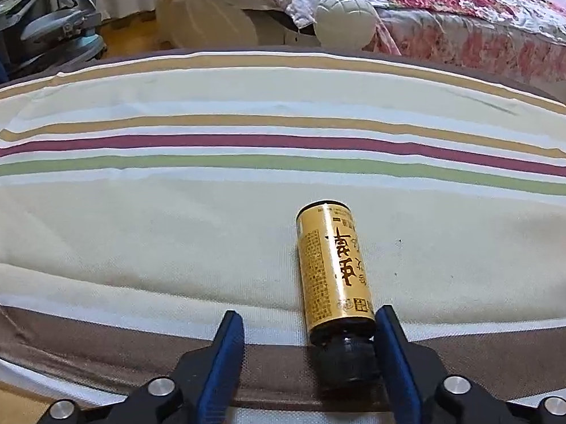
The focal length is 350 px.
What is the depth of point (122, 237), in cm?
14.6
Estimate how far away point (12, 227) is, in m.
0.143
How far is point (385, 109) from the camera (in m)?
0.228
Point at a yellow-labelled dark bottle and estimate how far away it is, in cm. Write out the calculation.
Position in the image: (333, 276)
Endpoints: (303, 298), (369, 288)
Apparent size = sqrt((369 - 303)^2 + (298 - 288)^2) = 67 px
Physical size ≈ 2.3 cm
Depth = focal length * physical size / apparent size = 350 * 2.3 / 67 = 12.0 cm
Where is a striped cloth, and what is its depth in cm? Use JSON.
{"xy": [70, 232], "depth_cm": 14.5}
